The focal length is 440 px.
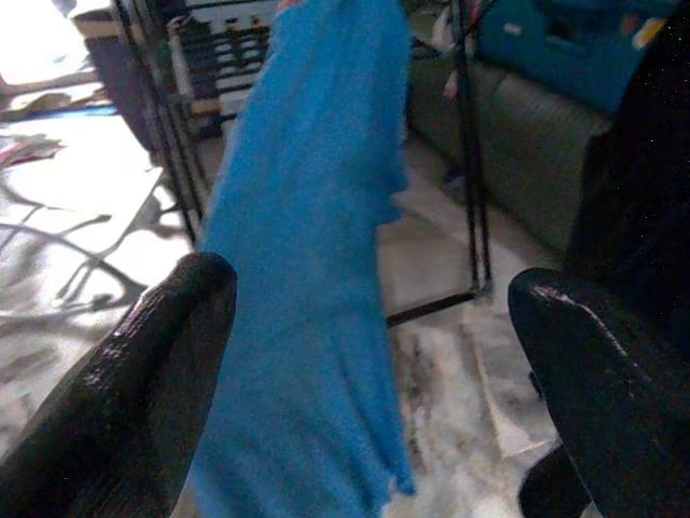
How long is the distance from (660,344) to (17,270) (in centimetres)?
137.1

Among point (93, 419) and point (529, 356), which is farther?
point (529, 356)

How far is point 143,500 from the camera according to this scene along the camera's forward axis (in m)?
0.063

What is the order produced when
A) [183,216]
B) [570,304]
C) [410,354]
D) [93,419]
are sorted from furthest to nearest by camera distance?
1. [410,354]
2. [183,216]
3. [570,304]
4. [93,419]

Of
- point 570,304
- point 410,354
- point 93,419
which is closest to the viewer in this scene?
point 93,419

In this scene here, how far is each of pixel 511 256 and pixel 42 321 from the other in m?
1.107

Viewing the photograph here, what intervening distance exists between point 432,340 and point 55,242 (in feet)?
2.599

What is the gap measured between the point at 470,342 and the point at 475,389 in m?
0.105

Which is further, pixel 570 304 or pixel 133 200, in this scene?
pixel 133 200

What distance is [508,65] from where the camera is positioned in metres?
0.976

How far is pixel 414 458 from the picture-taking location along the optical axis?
2.428 feet

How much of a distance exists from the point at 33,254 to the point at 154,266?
350 mm

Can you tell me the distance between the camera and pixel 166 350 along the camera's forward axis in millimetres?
65

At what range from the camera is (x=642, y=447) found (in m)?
0.062

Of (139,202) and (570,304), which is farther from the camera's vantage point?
(139,202)

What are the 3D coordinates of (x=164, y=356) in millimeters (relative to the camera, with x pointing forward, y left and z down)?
(64, 27, 14)

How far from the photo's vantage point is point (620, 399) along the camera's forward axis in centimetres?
6.5

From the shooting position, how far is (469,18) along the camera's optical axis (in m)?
0.781

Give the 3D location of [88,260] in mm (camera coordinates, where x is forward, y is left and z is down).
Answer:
(877, 515, 3)

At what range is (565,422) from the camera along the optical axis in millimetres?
81

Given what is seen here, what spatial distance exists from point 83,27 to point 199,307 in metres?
1.412

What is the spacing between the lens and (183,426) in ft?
0.235

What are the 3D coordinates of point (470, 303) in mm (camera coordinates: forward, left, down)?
(972, -281, 100)
